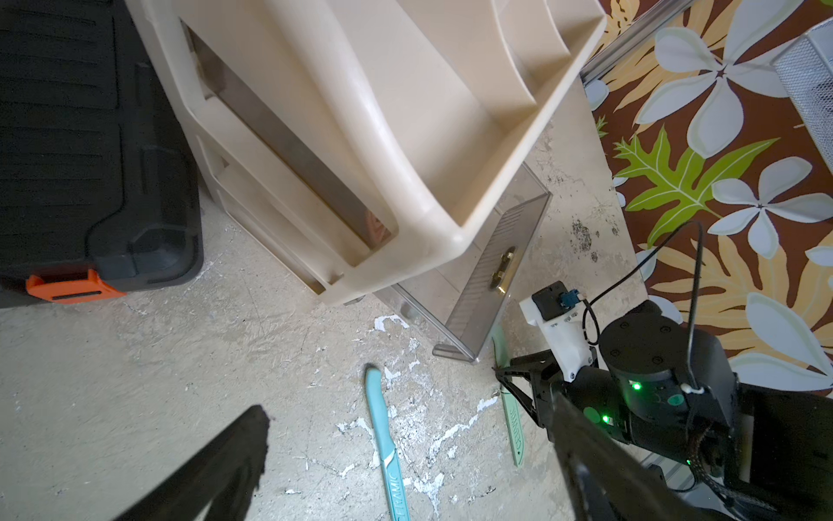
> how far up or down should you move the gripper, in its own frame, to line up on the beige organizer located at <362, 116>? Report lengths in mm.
up 84 mm
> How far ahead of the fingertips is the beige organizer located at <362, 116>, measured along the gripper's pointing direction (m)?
0.029 m
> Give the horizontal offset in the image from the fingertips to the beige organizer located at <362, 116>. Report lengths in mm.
left 15 mm
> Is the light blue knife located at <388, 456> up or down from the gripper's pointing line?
down
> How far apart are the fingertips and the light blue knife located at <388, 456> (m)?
0.267 m
